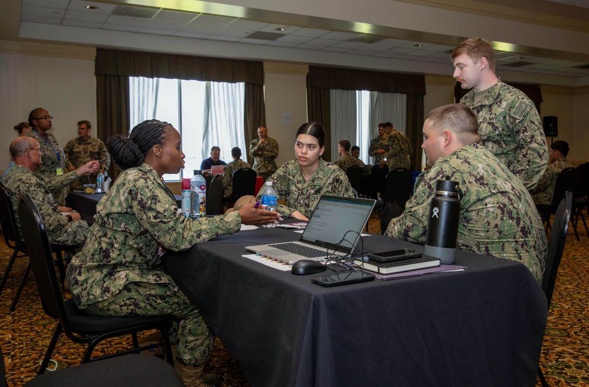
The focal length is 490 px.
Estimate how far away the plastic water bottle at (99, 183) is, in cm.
535.5
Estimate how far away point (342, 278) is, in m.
1.211
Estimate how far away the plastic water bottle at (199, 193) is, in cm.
265.6
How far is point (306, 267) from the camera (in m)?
1.324
